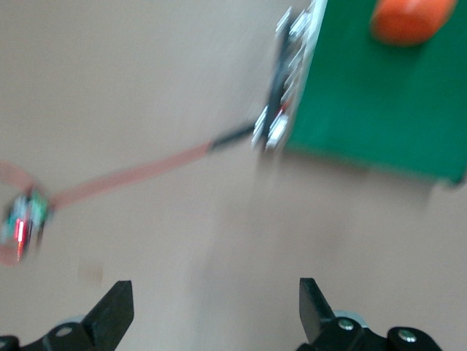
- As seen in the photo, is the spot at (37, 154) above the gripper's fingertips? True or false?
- True.
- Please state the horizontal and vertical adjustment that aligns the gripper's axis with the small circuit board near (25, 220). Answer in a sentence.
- Relative to where the gripper currently aims, the small circuit board near (25, 220) lies 0.225 m left and 0.003 m up.
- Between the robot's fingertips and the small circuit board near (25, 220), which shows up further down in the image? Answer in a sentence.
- The robot's fingertips are further down in the image.
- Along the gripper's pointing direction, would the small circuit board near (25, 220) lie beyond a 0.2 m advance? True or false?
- False.
